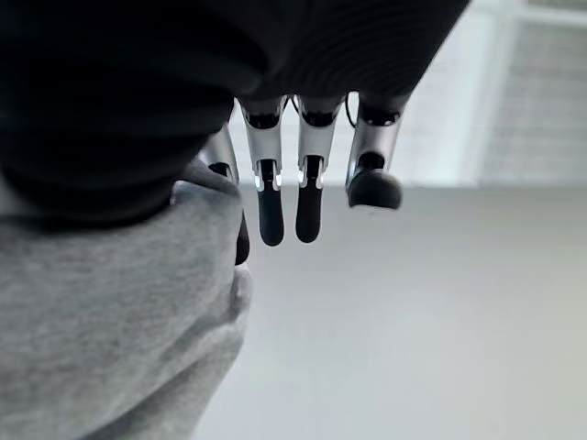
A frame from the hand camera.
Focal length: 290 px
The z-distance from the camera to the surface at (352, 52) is 6.4 centimeters.
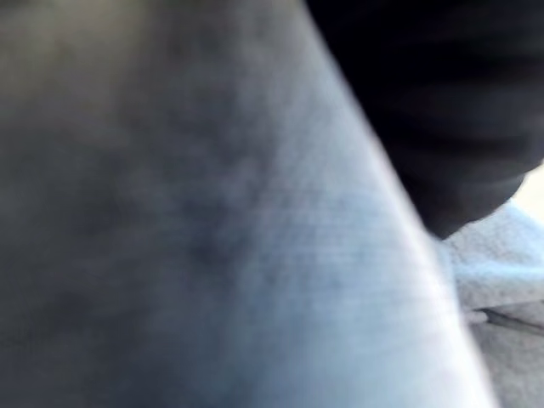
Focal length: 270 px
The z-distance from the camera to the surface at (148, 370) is 4.5 centimeters.
